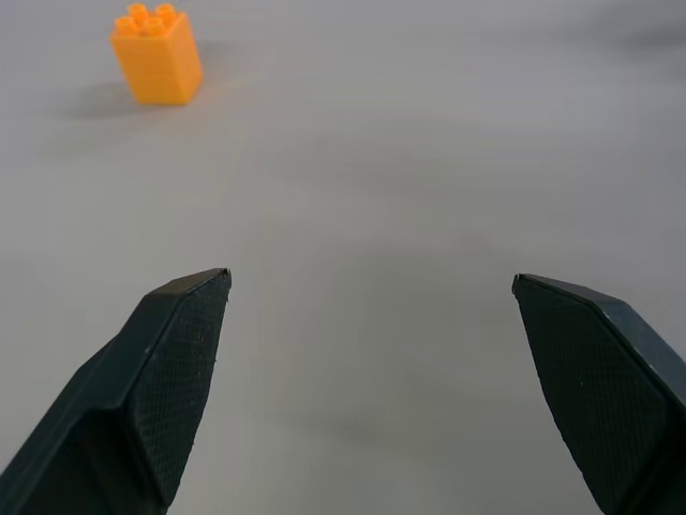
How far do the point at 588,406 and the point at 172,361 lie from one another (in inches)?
2.77

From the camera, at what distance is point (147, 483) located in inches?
2.46

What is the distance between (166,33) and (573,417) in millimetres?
256

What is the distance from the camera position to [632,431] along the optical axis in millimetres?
62

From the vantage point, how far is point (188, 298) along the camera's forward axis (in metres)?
0.07

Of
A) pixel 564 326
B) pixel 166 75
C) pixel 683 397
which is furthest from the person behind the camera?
pixel 166 75

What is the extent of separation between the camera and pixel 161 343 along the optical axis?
65 mm

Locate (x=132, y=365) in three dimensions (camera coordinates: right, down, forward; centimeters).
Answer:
(-3.1, 1.6, 6.1)

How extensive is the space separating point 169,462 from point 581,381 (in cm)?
7.0

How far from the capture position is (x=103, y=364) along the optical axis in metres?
0.06

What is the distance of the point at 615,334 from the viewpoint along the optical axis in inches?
2.64

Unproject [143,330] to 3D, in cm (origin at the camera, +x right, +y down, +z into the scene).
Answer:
(-3.2, 1.1, 6.6)

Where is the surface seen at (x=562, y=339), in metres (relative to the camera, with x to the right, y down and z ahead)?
(0.042, 0.015, 0.080)

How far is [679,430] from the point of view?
56 millimetres

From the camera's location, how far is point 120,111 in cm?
24.7

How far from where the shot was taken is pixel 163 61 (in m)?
0.23

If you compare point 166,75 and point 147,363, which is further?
point 166,75

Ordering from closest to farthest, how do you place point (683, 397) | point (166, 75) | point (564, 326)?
point (683, 397)
point (564, 326)
point (166, 75)

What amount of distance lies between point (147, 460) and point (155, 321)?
0.02 metres

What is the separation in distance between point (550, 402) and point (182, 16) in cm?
26.6

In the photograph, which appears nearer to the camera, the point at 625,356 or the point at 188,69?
the point at 625,356
